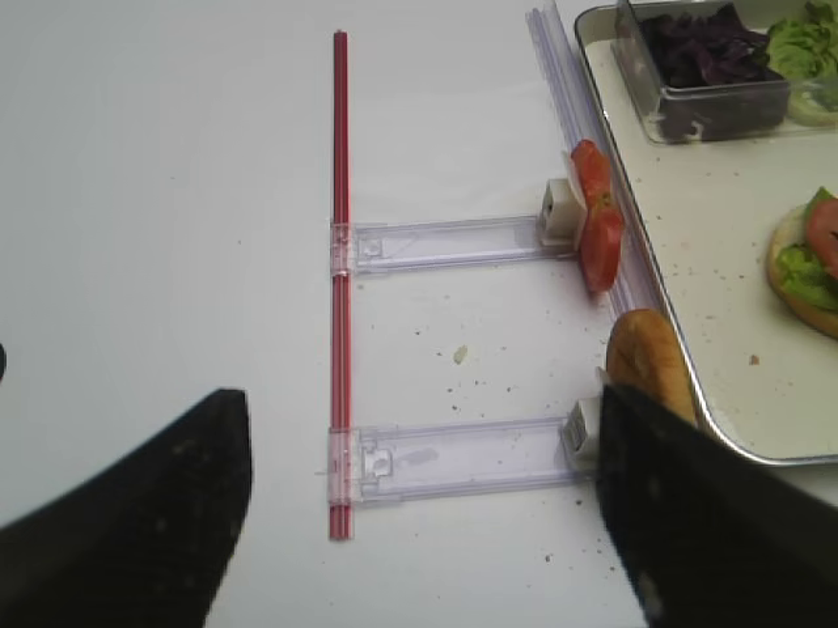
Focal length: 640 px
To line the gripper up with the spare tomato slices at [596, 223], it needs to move 99 millimetres to the right.
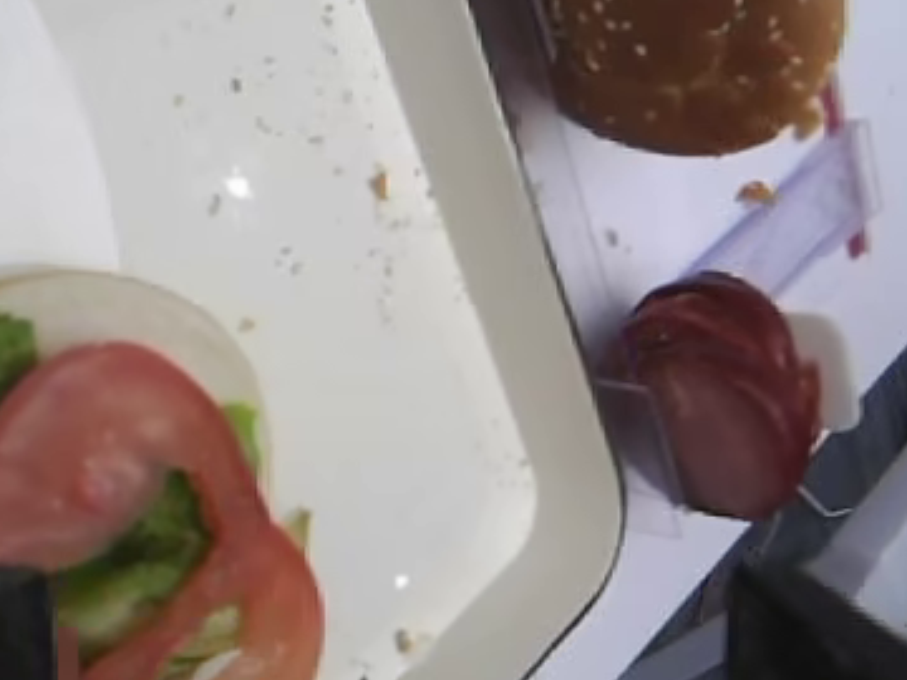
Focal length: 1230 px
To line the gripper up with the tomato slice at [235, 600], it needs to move 29 millimetres to the left.
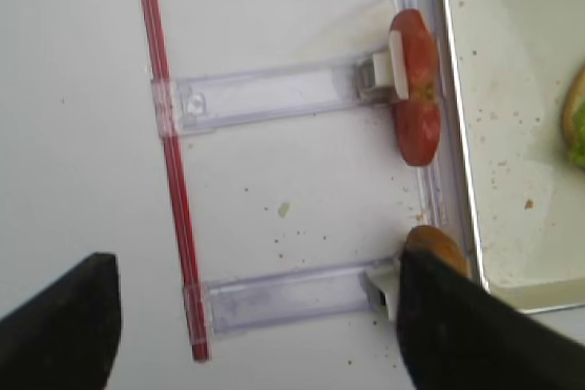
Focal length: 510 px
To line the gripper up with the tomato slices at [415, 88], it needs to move 91 millimetres to the right.
